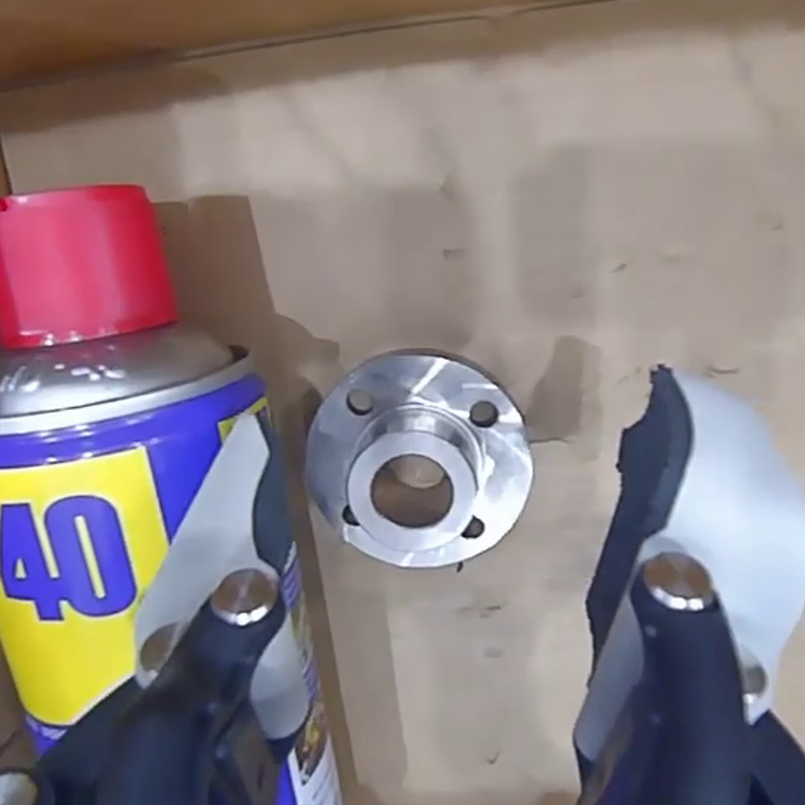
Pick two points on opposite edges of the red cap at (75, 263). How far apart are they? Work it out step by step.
Actual size ≈ 2.7 cm
Edge pixels: (61, 190), (90, 339)
Apparent size = √((90 − 61)² + (339 − 190)²) = 152 px
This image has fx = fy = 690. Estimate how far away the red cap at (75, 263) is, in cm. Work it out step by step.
Distance from the camera = focal length × actual size ÷ apparent size = 690 × 2.7 ÷ 152 = 12.3 cm
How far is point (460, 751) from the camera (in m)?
0.203
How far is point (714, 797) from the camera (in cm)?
6.5
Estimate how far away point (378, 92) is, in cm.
14.9
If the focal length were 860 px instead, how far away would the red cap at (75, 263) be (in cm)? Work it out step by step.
Distance from the camera = focal length × actual size ÷ apparent size = 860 × 2.7 ÷ 152 = 15.3 cm
